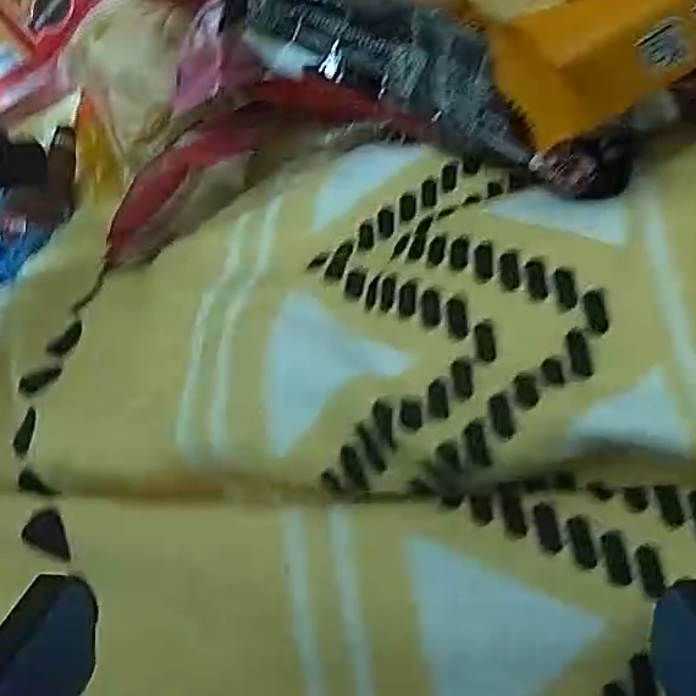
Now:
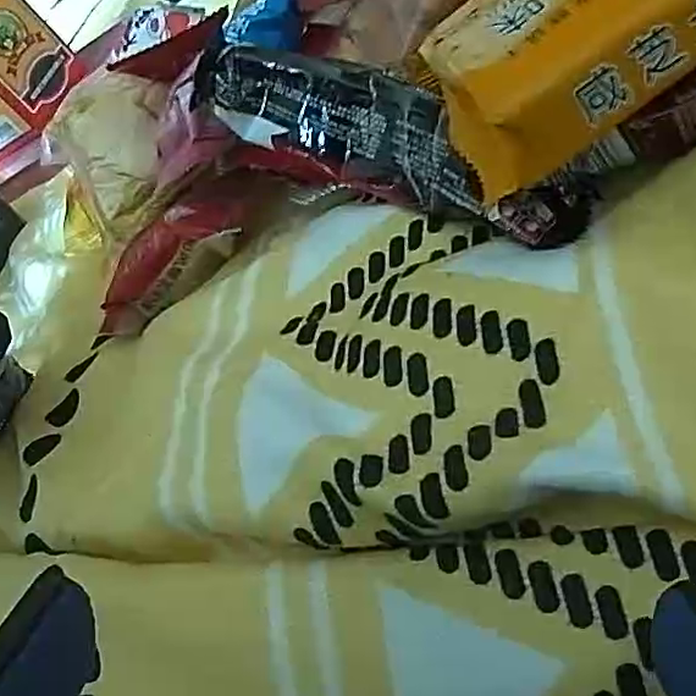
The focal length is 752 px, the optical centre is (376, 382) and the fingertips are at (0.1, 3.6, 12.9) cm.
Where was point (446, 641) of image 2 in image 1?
[478, 596]
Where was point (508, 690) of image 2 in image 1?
[543, 649]
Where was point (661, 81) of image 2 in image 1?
out of view
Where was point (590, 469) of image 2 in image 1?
[641, 423]
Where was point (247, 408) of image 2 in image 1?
[273, 343]
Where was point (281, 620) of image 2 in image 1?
[300, 569]
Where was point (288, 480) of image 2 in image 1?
[320, 420]
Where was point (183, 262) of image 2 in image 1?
[189, 195]
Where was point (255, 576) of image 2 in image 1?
[271, 521]
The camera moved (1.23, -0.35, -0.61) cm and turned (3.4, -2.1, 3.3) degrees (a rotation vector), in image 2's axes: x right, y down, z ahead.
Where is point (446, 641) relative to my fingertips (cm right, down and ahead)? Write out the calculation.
Match in image 1: (478, 596)
Lens distortion: small
With the camera's turn undone = (478, 596) rotated by (-3.4, 2.1, -3.3) degrees = (522, 639)
Shift in x = 522 - 446 = 76 px
Pixels from centre = 522 - 376 = 146 px
Depth = (focal length * move right - pixels from centre * move ahead) / shift = (752 * 1.23 - 146 * (-0.61)) / 76 = (924.96 - (-89.06)) / 76 = 1014.02 / 76 = 13.3 cm
Right of the camera ~ 1.3 cm
Down from the camera ~ 4.8 cm
From the fingertips = (right, down, depth) - fingertips = (1.3, 4.8, 13.3) - (0.1, 3.6, 12.9) = (1.2, 1.2, 0.4) cm
If I closed now, would that point be between the fingertips? maybe
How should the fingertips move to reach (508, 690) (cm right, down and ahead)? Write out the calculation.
Match in image 1: (543, 649)
Lens distortion: large, but it mostly cancels out here
With the camera's turn undone = (543, 649) rotated by (-3.4, 2.1, -3.3) degrees = (593, 692)
Shift in x = 593 - 508 = 85 px
Pixels from centre = 593 - 376 = 217 px
Depth = (focal length * move right - pixels from centre * move ahead) / shift = (752 * 1.23 - 217 * (-0.61)) / 85 = (924.96 - (-132.37)) / 85 = 1057.33 / 85 = 12.4 cm
Right of the camera ~ 2.4 cm
Down from the camera ~ 5.5 cm
From the fingertips = (right, down, depth) - fingertips = (2.4, 5.5, 12.4) - (0.1, 3.6, 12.9) = (2.3, 1.9, -0.5) cm
If I closed now, would that point be between the fingertips? maybe
